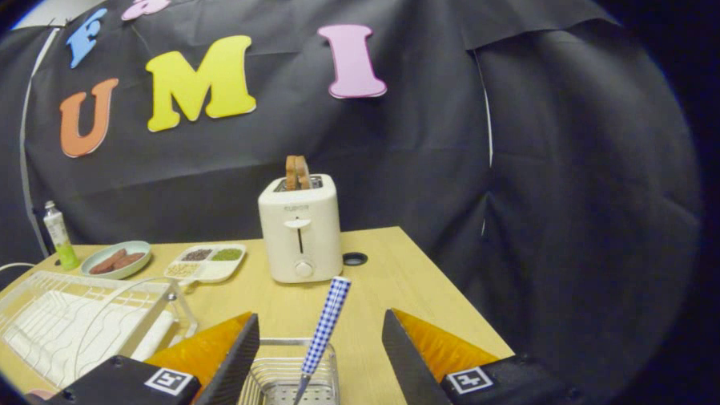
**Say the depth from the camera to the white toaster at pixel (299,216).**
35.4cm

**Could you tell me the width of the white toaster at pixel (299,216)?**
11.3cm

